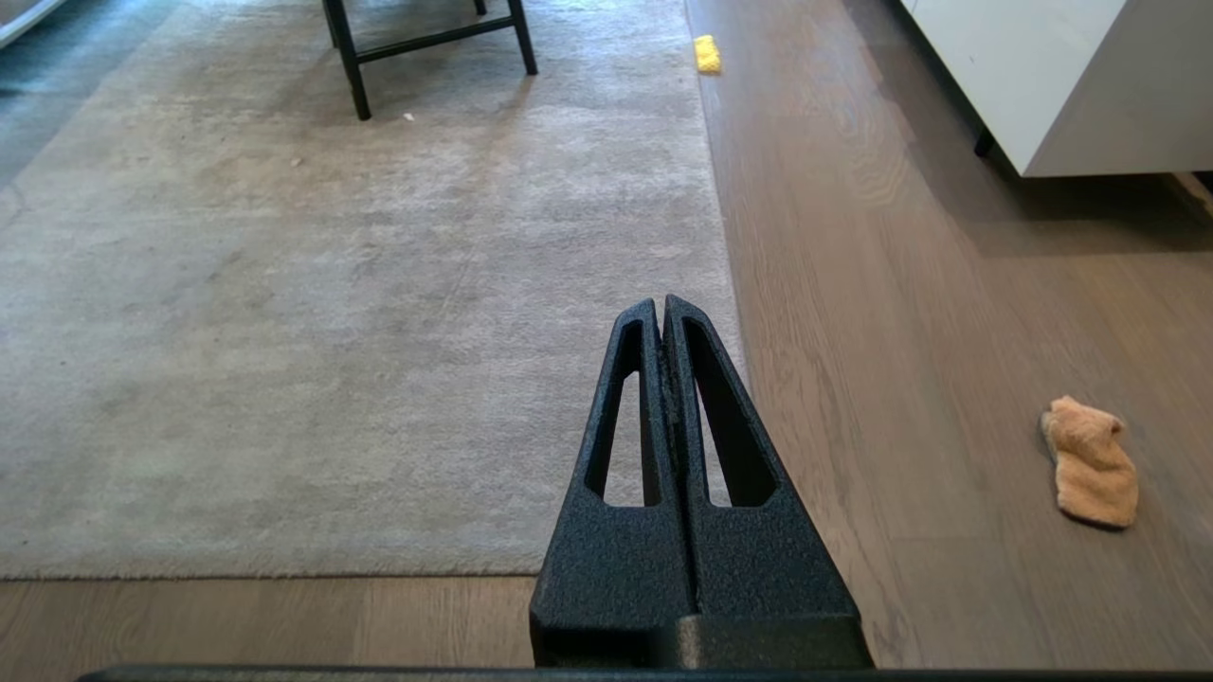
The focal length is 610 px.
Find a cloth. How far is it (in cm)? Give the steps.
Pixel: (1091, 461)
Opposite edges: (1078, 401), (1105, 526)
Apparent size = √((1105 − 1078)² + (526 − 401)²) = 128 px
Real size ≈ 15.5 cm
Distance from the camera = focal length × real size ÷ apparent size = 610 × 15.5 ÷ 128 = 73.9 cm
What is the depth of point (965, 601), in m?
0.696
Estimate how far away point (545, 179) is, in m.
1.185
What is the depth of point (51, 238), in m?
1.124
